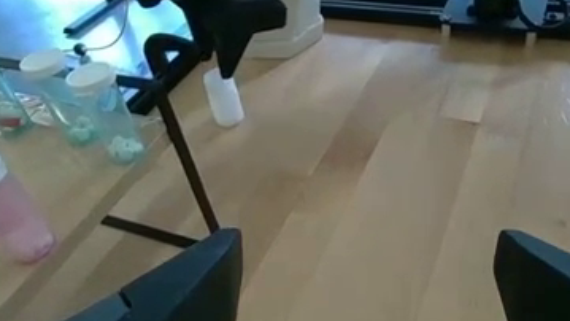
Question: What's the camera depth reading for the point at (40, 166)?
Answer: 35.3 cm

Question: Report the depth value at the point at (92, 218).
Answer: 31.4 cm

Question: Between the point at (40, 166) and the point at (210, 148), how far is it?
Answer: 24.0 cm

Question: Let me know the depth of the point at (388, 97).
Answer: 59.6 cm

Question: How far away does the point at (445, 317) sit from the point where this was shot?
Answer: 37.7 cm

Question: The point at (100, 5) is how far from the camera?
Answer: 302.2 cm

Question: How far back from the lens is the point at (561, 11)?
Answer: 63.9 cm

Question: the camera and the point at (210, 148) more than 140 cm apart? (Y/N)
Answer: N

